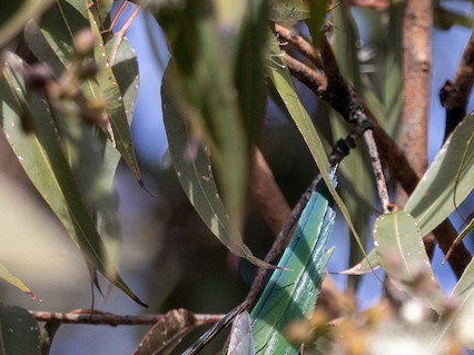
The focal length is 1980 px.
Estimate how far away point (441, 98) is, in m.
0.927
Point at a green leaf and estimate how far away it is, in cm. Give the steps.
Location: (49, 168)
Edges: (3, 75), (131, 294)
Size in the image = sqrt((131 - 3)^2 + (294 - 75)^2) = 254 px
True size: about 10.2 cm
Distance from the camera = focal length * true size / size in the image = 1980 * 10.2 / 254 = 79.5 cm
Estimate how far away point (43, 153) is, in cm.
80.0
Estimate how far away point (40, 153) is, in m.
0.801
